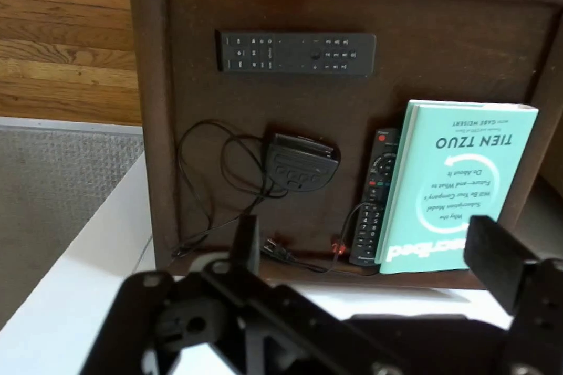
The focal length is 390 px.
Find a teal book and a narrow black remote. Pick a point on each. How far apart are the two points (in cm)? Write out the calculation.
Teal book: pixel (463, 142), depth ~ 46.4 cm
Narrow black remote: pixel (260, 51), depth ~ 43.4 cm
Gap in the image plane ~ 26.2 cm
Depth gap = 46.4 - 43.4 = 3.0 cm
Total distance = sqrt(gap in the image plane**2 + depth gap**2) = sqrt(26.2**2 + 3.0**2) = 26.4 cm
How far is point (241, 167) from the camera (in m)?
0.52
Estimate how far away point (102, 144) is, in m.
1.19
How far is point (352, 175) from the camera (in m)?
0.54
